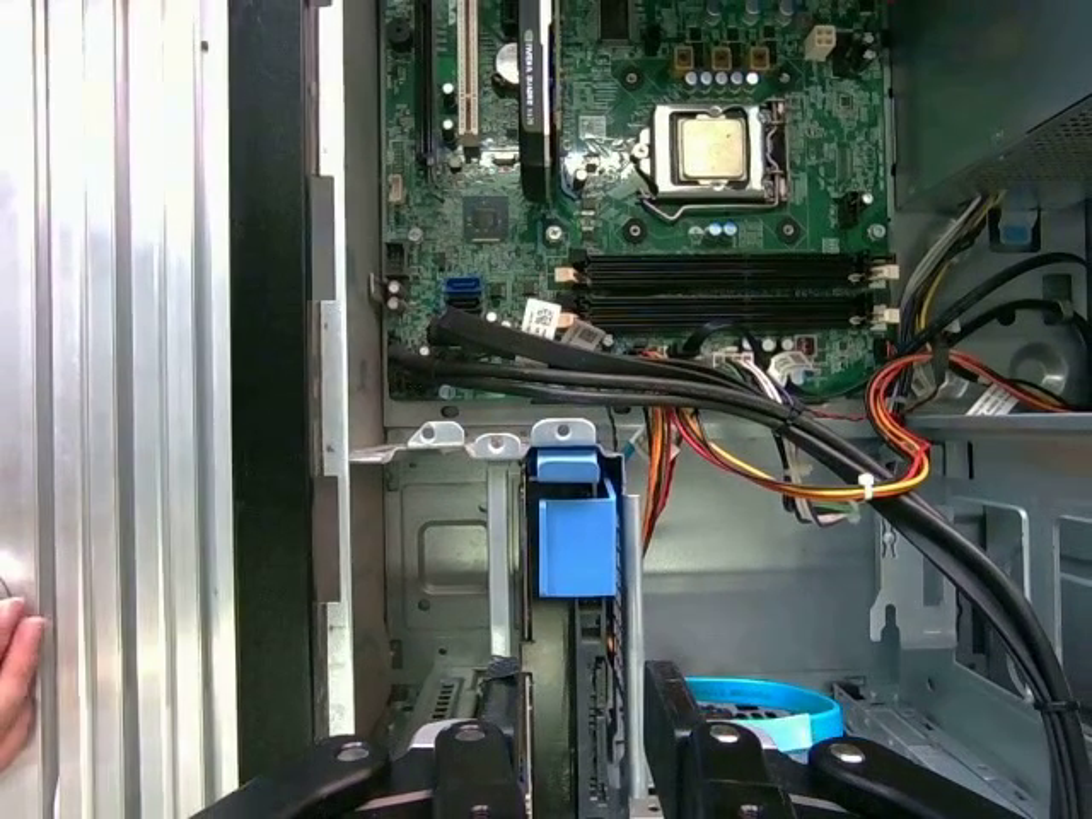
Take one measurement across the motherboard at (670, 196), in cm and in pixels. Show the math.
Real span: about 24.4 cm
Opposite edges: (384, 196), (886, 196)
Apparent span = 886 - 384 = 502 px
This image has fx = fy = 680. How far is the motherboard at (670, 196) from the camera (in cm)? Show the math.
Distance from the camera = focal length * real span / apparent span = 680 * 24.4 / 502 = 33.1 cm
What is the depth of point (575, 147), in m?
0.326
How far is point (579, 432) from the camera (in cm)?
18.2
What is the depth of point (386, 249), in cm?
31.9
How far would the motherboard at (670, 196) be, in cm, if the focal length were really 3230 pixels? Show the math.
Distance from the camera = focal length * real span / apparent span = 3230 * 24.4 / 502 = 157.0 cm
